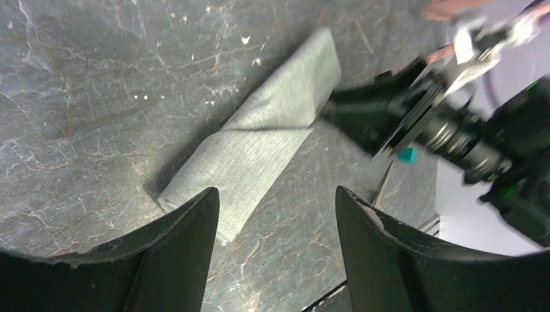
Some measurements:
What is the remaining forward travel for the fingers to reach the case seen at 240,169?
~7.5 centimeters.
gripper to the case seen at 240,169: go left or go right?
Left.
